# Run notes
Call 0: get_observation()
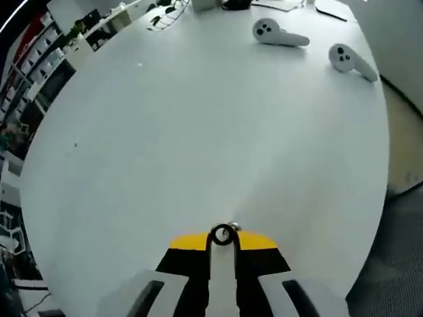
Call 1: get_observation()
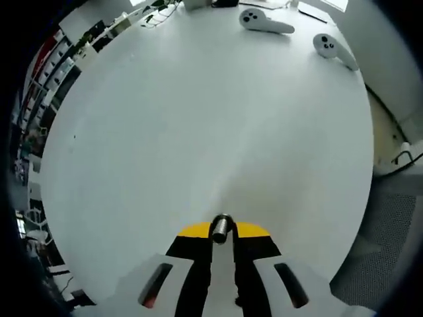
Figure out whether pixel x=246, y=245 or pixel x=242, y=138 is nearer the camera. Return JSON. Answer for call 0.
{"value": "pixel x=246, y=245"}
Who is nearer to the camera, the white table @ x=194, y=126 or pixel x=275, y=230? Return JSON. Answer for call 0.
{"value": "pixel x=275, y=230"}
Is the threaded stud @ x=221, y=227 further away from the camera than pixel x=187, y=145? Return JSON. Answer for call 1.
{"value": false}
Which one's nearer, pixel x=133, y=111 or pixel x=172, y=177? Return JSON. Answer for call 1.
{"value": "pixel x=172, y=177"}
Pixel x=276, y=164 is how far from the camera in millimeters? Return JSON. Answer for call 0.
{"value_mm": 198}
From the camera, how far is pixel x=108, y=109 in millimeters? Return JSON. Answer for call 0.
{"value_mm": 315}
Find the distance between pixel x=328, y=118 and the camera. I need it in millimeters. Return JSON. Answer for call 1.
{"value_mm": 150}
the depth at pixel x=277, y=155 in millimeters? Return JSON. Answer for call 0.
{"value_mm": 202}
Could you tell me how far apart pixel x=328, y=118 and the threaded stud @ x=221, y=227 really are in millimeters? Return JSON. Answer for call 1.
{"value_mm": 197}
